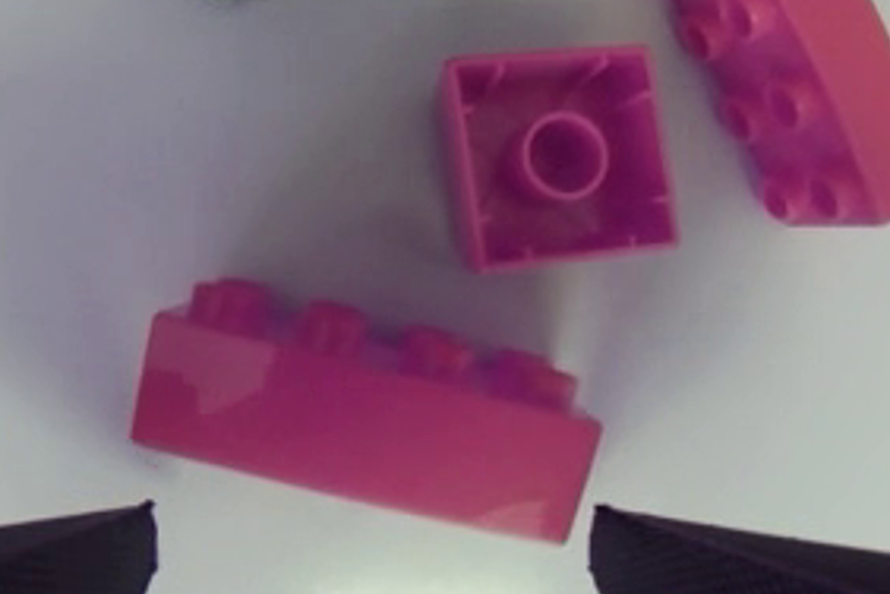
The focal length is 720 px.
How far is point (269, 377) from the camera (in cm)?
9.7
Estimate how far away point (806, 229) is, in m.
0.123
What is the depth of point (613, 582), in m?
0.106
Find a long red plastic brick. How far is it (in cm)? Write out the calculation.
Pixel: (415, 424)
Opposite edges: (146, 352), (593, 463)
Size in the image = sqrt((593 - 146)**2 + (463 - 352)**2) = 461 px
Actual size ~ 6.5 cm
Depth = focal length * actual size / size in the image = 720 * 6.5 / 461 = 10.2 cm
